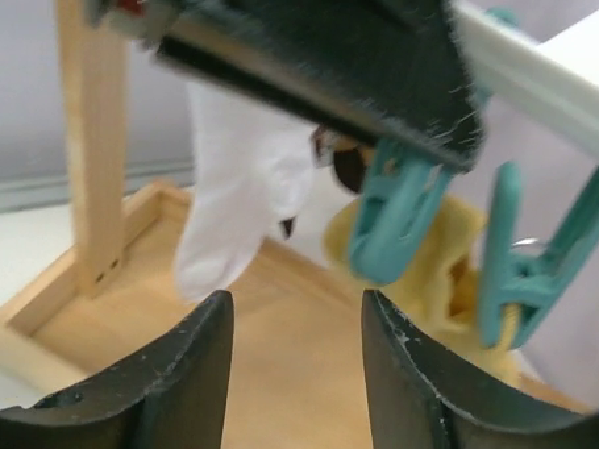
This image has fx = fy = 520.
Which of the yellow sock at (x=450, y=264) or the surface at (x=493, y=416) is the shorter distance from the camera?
Of the yellow sock at (x=450, y=264) and the surface at (x=493, y=416), the shallower in depth is the surface at (x=493, y=416).
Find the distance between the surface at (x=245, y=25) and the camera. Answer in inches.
The range from the camera to the surface at (x=245, y=25) is 3.6 in.
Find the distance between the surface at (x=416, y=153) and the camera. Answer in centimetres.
Relative to the camera, the surface at (x=416, y=153) sits at a depth of 13.1 cm.
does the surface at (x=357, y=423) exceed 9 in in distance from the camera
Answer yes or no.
yes
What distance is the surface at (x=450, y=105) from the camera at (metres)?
The surface at (x=450, y=105) has a depth from the camera of 0.125 m.
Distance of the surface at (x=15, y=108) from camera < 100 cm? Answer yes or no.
yes
